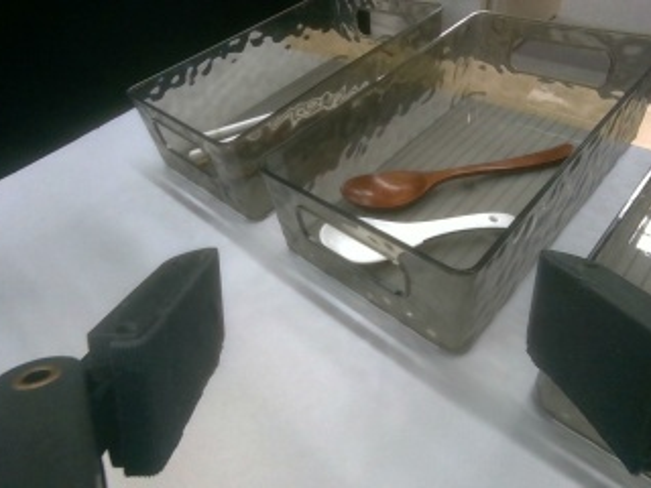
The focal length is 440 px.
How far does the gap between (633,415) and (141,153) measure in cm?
46.7

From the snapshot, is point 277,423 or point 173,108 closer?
point 277,423

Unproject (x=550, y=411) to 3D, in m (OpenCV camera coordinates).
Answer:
(0.111, 0.083, 0.215)

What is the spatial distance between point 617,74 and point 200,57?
1.165ft

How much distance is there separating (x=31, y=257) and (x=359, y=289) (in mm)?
282

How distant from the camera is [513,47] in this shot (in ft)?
1.233

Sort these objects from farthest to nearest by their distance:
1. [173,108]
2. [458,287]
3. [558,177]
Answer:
[173,108], [558,177], [458,287]

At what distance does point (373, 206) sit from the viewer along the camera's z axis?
32.1cm

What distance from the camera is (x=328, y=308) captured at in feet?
0.939

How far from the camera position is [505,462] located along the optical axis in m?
0.207

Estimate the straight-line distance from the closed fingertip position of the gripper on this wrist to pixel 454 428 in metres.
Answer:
0.150

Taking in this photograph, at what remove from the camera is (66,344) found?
30.3 cm

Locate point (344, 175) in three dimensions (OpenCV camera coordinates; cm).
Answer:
(1.5, -5.3, 34.2)

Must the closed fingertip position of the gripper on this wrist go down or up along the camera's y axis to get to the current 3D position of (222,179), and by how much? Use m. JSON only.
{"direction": "up", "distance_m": 0.056}

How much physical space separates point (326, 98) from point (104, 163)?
251mm

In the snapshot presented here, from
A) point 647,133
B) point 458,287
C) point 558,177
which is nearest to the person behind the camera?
point 458,287

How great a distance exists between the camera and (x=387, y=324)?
0.887 feet

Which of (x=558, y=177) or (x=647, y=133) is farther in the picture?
(x=647, y=133)

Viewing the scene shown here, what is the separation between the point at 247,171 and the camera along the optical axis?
32.2 cm

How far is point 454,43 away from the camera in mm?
373

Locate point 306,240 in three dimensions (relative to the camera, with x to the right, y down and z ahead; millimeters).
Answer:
(-13, -2, 294)

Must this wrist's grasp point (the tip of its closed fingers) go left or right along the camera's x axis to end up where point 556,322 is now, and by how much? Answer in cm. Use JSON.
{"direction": "right", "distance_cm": 3.5}

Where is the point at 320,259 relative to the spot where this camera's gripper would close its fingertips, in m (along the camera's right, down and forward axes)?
(-0.015, 0.004, 0.184)

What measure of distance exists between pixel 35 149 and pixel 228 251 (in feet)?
1.821

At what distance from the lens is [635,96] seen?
0.905 ft

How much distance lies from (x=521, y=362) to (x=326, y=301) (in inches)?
4.77

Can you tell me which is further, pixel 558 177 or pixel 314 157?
pixel 314 157
